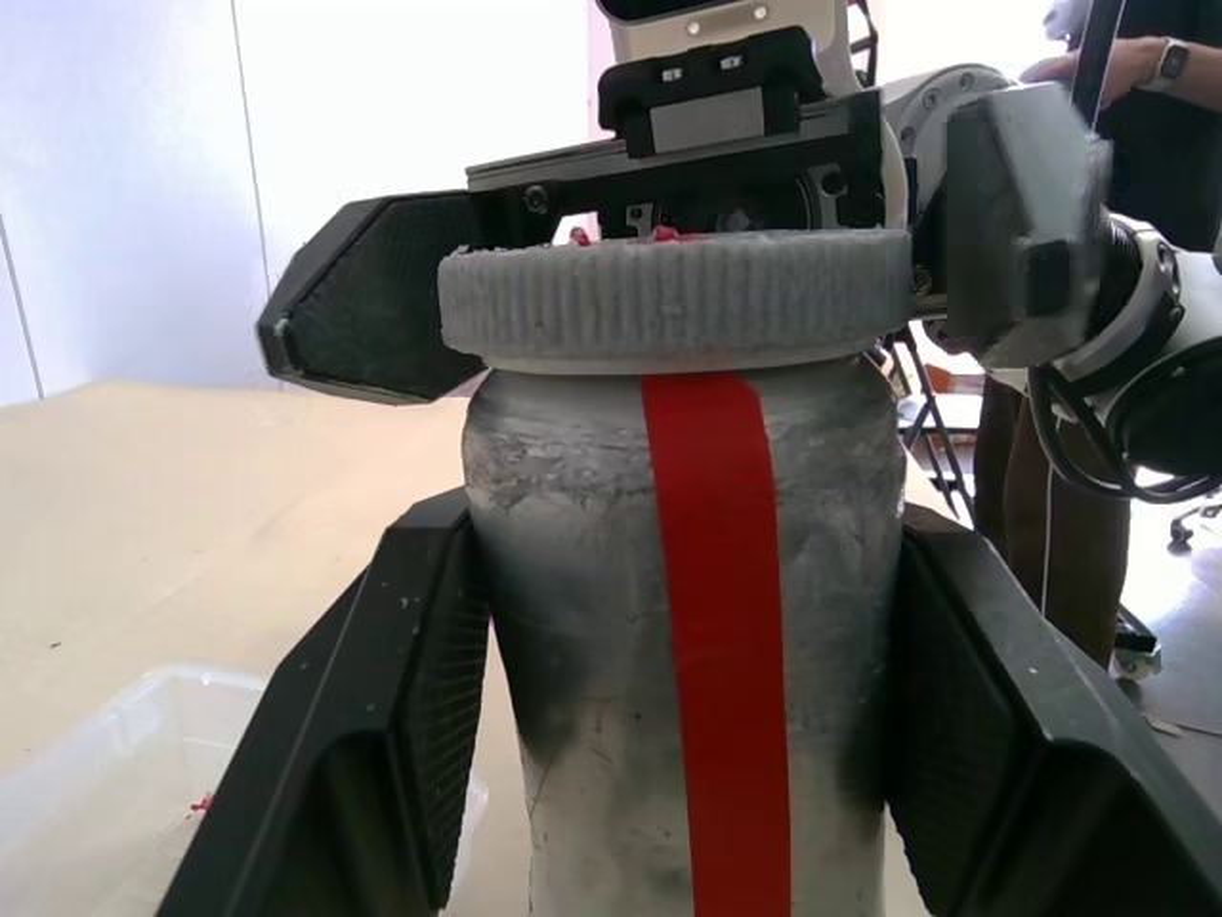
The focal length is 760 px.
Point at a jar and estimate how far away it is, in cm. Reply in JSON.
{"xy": [680, 650], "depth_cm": 7.0}
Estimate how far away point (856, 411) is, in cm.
7.0
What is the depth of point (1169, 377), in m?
0.268
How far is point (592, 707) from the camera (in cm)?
7.6
